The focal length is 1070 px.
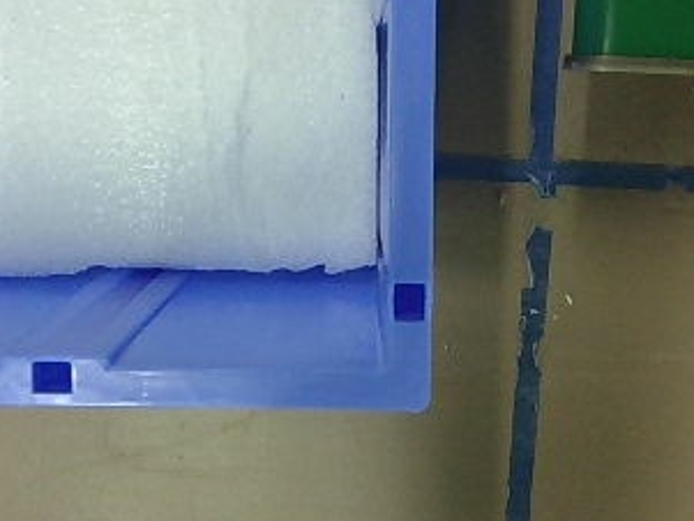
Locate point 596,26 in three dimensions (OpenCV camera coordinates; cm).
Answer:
(7.9, -7.4, 33.4)

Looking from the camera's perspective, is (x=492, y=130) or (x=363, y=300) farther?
(x=492, y=130)

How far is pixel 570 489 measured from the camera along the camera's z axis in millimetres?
430

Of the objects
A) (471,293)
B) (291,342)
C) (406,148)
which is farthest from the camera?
(471,293)

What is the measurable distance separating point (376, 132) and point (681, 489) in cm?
19.1

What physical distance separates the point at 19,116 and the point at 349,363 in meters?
0.165

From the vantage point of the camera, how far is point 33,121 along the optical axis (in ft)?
1.232

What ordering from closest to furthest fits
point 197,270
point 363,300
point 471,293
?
point 363,300
point 197,270
point 471,293

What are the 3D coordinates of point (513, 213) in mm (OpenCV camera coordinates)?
(64, -18, 412)

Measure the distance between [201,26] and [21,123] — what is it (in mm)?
72

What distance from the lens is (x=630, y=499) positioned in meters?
0.430

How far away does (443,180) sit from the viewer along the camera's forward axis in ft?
1.346

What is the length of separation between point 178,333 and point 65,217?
0.291 ft

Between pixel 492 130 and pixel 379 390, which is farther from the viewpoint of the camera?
pixel 492 130

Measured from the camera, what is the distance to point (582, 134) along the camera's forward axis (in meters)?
0.407

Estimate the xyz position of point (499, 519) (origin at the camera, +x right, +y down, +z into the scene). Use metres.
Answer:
(0.061, 0.104, 0.432)

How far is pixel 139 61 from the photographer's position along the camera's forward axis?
0.372 metres

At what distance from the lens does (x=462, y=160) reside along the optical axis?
409 millimetres

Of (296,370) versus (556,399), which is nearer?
(296,370)

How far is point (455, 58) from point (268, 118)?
0.258ft

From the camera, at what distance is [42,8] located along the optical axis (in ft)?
1.213

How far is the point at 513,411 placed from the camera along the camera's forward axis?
0.425 metres

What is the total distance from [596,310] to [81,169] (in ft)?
0.662
